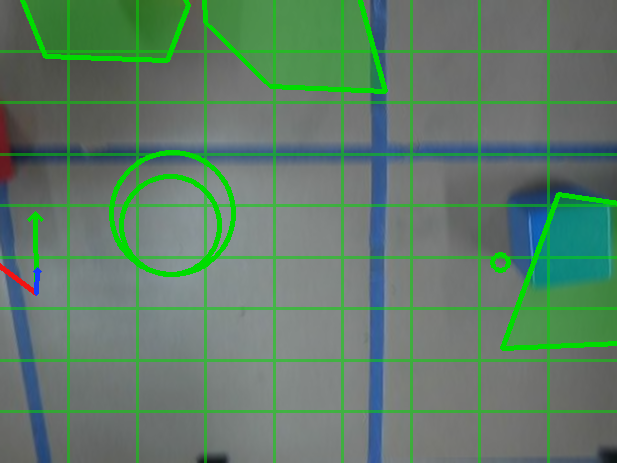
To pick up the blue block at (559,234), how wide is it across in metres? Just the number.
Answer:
0.067
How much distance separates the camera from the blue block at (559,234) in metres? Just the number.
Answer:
0.357
